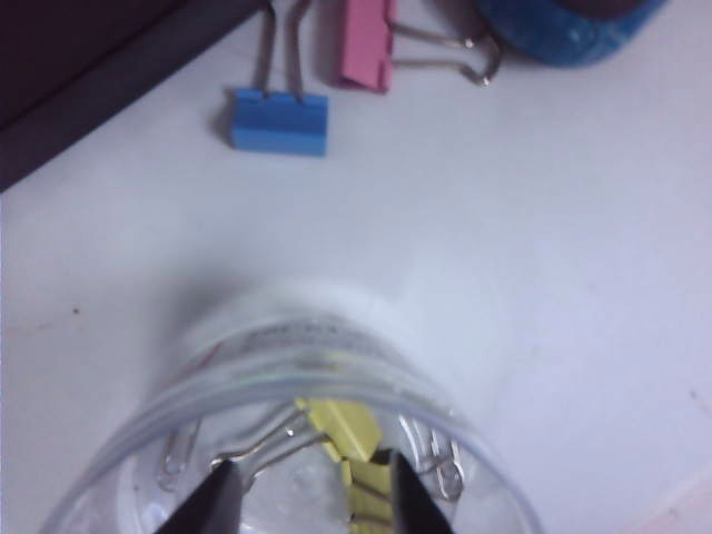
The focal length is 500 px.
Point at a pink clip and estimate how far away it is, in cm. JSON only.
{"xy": [368, 45], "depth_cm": 14.0}
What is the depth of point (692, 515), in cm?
16.7
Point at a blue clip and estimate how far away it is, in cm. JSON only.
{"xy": [280, 121], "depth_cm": 13.8}
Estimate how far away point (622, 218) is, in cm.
15.8
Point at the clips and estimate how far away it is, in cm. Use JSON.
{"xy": [347, 428], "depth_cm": 14.6}
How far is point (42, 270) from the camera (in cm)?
13.9
